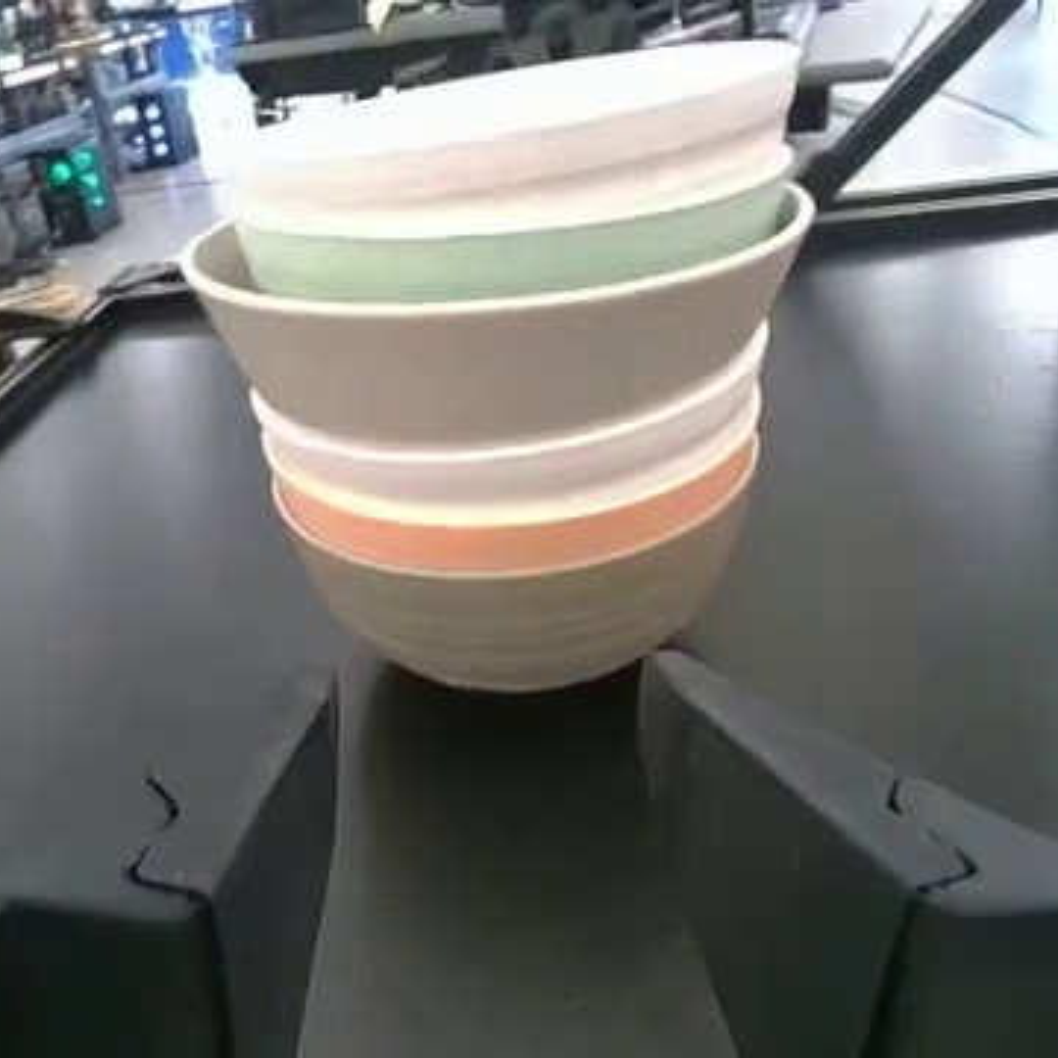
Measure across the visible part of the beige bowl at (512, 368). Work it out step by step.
Real size ≈ 13.3 cm
Opposite edges: (226, 342), (769, 308)
Apparent size = √((769 − 226)² + (342 − 308)²) = 544 px
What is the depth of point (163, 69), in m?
6.118
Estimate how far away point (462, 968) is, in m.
0.236
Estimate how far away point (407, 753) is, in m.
0.303
